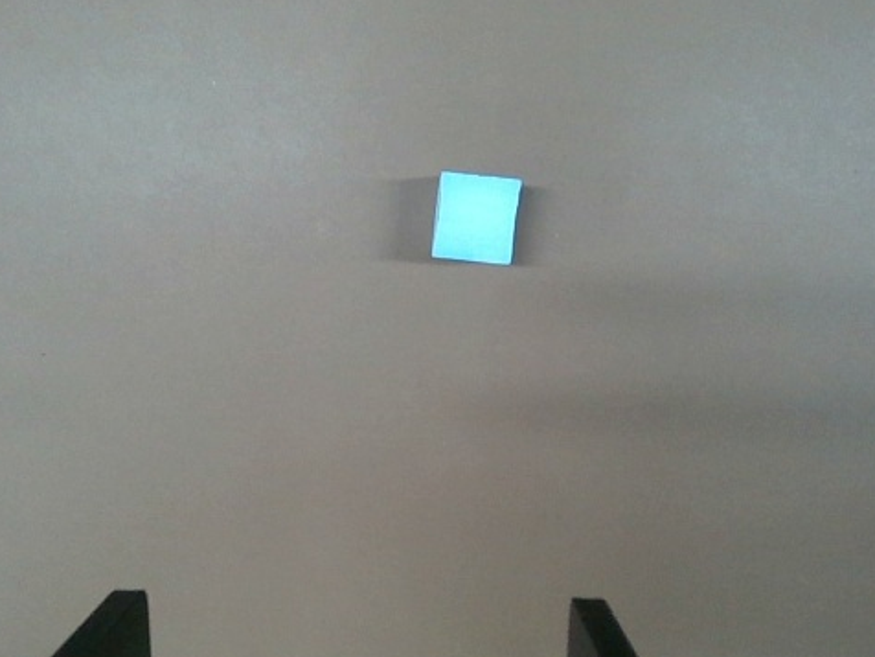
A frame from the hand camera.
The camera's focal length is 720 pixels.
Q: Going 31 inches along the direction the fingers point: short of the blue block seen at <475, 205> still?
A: No.
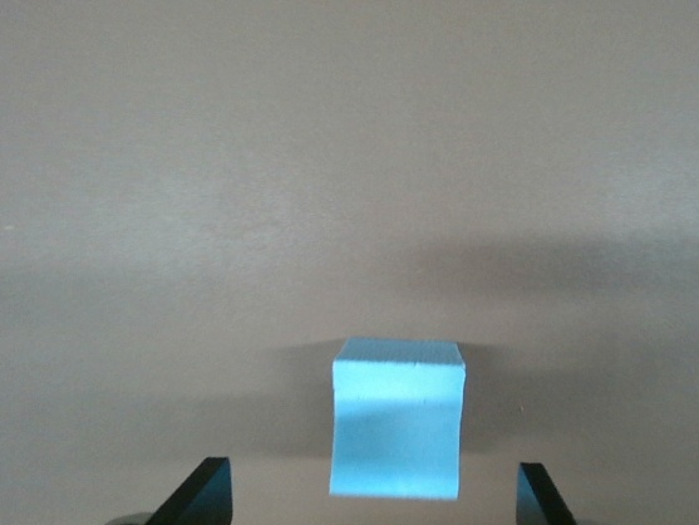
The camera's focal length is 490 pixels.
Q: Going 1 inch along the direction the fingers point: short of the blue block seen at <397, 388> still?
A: Yes.
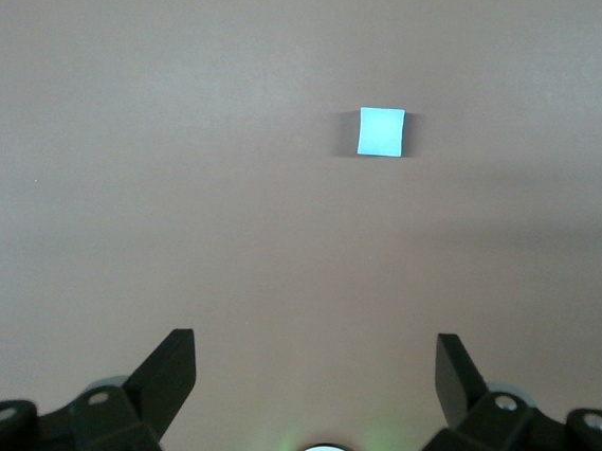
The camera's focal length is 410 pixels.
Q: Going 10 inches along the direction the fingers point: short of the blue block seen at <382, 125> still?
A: Yes.
